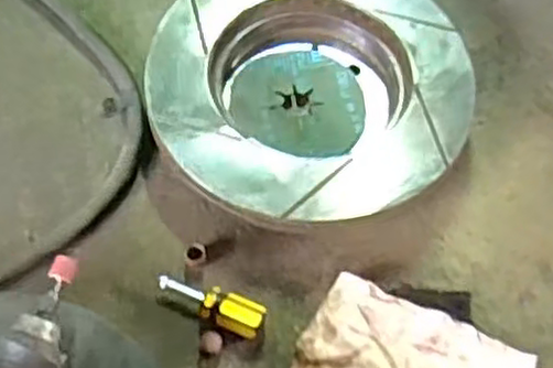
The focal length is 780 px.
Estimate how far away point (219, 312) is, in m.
0.535
